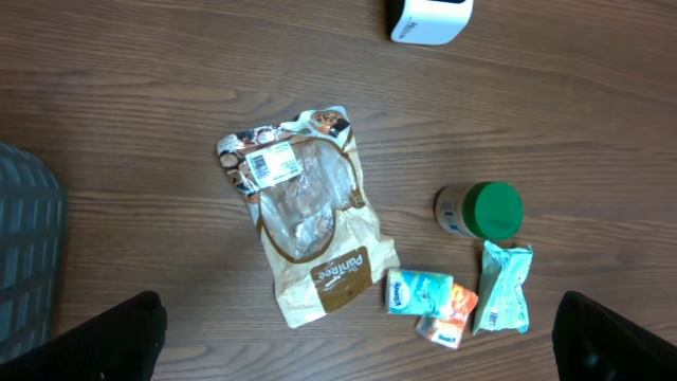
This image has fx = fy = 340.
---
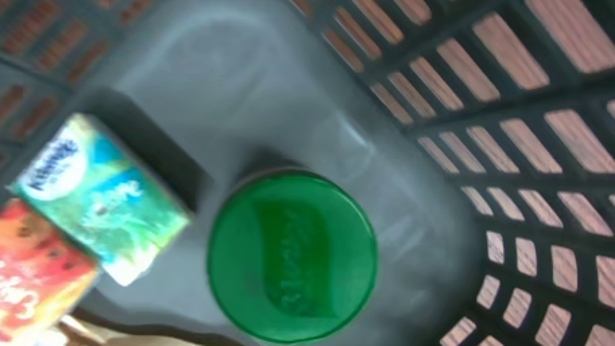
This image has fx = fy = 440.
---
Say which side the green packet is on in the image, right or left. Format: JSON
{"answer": "left"}
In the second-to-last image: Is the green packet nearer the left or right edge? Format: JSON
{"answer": "right"}
